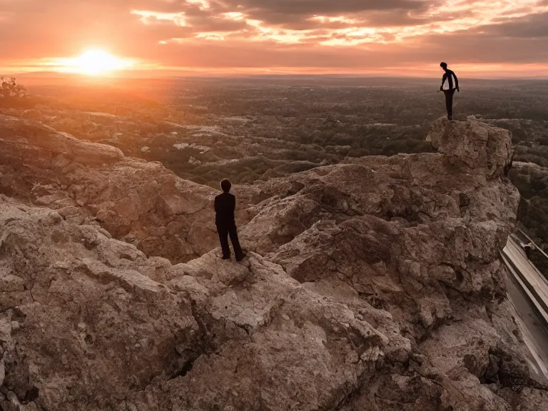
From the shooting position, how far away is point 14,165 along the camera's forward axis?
34.2ft

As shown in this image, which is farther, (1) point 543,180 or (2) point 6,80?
(1) point 543,180

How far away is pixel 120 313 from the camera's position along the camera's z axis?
5.85m

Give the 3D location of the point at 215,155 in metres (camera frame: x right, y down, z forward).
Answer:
(-8.60, -7.30, 59.16)

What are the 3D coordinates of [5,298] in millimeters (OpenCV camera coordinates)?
(-3874, 1343, 5664)

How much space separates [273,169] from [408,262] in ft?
116

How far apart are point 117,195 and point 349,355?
305 inches

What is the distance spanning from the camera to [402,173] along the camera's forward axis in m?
15.0

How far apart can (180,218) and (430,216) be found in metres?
6.90

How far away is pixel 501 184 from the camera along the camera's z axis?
585 inches

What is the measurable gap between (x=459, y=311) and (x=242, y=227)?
555 centimetres

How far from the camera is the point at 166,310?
6.03 meters

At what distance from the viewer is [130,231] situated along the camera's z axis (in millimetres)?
10398

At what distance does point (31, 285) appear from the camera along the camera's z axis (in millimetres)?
5980

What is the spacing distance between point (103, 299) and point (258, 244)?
4.65m

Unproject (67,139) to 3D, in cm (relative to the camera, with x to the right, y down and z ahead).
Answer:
(-660, -211, 1268)

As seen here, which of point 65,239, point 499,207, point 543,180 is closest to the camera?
point 65,239

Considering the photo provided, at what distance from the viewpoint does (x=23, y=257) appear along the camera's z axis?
626 centimetres

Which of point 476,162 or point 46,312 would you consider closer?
point 46,312

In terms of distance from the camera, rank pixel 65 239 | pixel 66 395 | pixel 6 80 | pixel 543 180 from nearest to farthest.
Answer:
pixel 66 395 → pixel 65 239 → pixel 6 80 → pixel 543 180

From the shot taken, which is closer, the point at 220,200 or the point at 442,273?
the point at 220,200

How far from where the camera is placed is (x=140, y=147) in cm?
5782

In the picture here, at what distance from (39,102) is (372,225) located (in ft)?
254
